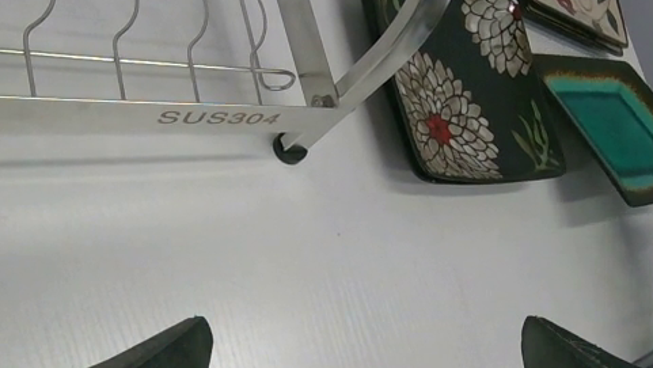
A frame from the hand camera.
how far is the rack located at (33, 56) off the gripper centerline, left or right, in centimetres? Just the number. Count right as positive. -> -17.9
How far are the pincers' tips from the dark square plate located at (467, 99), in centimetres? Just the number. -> 37.1
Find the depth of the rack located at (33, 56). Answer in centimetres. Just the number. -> 28.2
